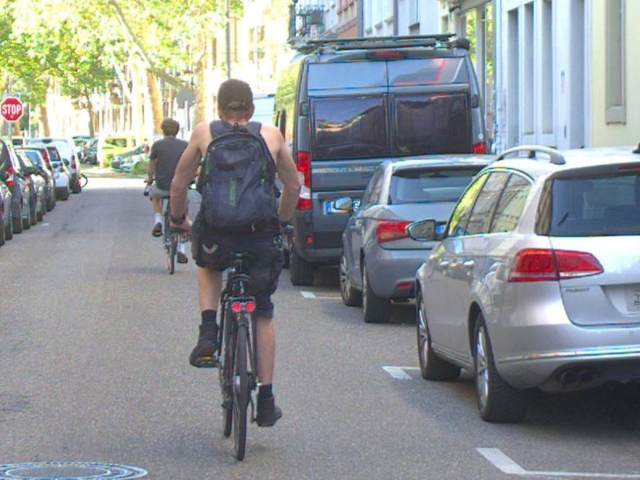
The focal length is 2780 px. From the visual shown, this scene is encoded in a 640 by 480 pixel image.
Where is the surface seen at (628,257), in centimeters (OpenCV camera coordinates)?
(160, 9, 1449)

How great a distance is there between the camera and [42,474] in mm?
12207

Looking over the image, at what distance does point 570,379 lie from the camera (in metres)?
14.6

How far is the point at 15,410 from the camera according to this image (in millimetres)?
15374

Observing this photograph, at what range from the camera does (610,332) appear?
14399 millimetres

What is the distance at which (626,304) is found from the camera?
570 inches

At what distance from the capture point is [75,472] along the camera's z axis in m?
12.3

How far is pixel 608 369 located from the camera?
14.7 m

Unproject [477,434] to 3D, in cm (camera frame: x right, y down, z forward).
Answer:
(83, 102, 1477)

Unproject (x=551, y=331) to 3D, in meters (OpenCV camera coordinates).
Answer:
(1.20, 0.47, 14.56)

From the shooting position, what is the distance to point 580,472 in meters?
13.3

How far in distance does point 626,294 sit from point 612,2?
68.1 feet

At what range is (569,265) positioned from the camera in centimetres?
1419
